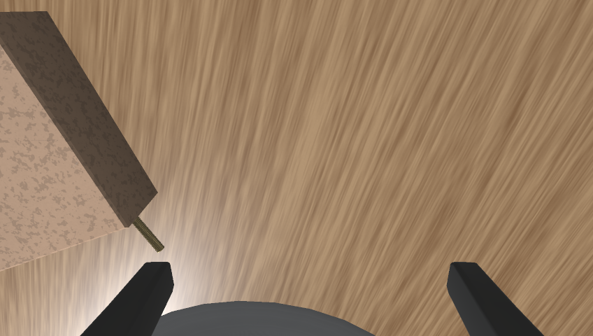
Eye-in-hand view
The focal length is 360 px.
(1) Along the viewing direction, how far away is the box near (57, 148)?
Solution: roughly 116 millimetres
(2) What's the z-distance of the bolt near (148, 234) from the camera?
Solution: roughly 158 millimetres
(3) What distance separates pixel (248, 7) from the camera?
Solution: roughly 123 millimetres
(4) What's the distance from my viewpoint to pixel (113, 287)?
Solution: roughly 177 millimetres
(5) Could you work out the distance between the box near (57, 148) and the bolt near (148, 234)?
Solution: roughly 56 millimetres
(6) Could you estimate how far pixel (347, 168) is from the camera?
Solution: roughly 145 millimetres
